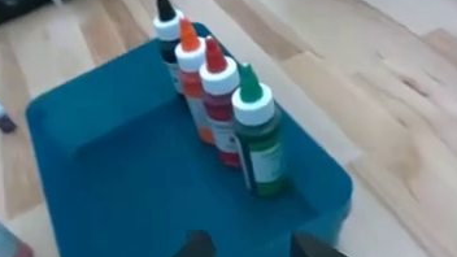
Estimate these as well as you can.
- Toward which side of the frame must the green-capped bottle be moved to get to the tray @ (138, 183)? Say left or right.
- left
- Is the green-capped bottle too wide to fit in the gripper, which opens to 5.2 cm? Answer yes or no.
- no
- Which way does the tray @ (138, 183) have to go in the picture to reach the green-capped bottle? Up or down?
- up
